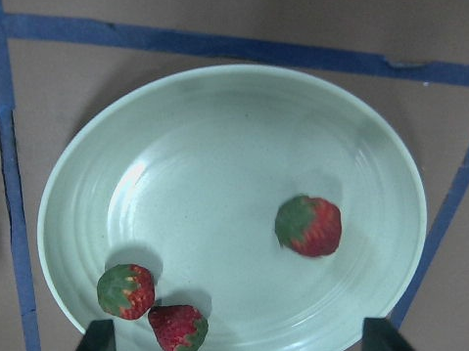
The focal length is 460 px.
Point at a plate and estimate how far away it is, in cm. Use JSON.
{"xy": [172, 184], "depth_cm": 23.5}
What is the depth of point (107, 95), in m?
0.21
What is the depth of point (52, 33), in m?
0.20
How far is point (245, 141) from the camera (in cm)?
22.3
